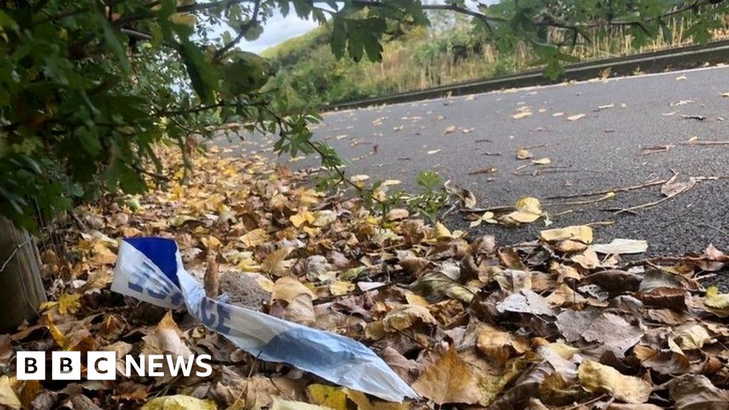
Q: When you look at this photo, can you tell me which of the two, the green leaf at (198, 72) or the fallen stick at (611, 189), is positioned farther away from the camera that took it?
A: the fallen stick
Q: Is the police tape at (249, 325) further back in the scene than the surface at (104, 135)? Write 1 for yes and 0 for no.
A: 1
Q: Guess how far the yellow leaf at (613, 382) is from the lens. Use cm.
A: 98.1 cm
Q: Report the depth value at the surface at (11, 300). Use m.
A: 1.238 m
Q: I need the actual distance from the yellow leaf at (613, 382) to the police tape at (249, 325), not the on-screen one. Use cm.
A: 40.3 cm
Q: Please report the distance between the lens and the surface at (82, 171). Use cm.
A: 78.5 cm
